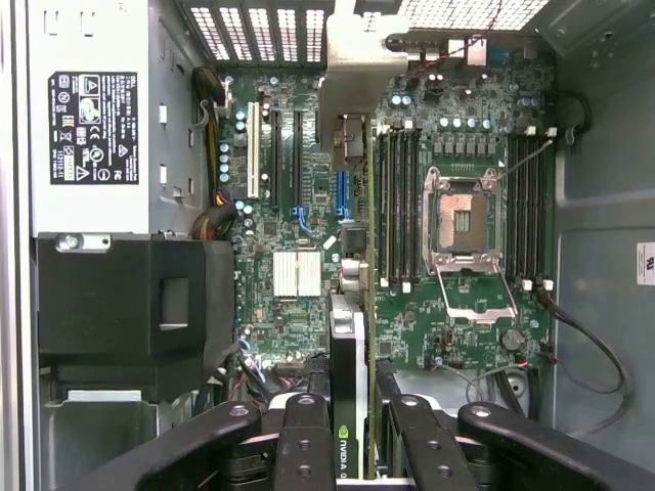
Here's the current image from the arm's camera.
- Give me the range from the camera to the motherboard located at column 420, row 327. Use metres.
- 0.389 metres
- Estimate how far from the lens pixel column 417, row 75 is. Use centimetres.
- 37.2 centimetres
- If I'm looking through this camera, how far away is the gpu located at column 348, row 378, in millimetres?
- 128 millimetres
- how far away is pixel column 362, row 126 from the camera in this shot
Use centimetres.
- 13.8 centimetres
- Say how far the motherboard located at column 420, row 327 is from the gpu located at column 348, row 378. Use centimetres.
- 27.6 centimetres
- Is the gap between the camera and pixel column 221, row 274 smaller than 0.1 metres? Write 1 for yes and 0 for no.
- 0
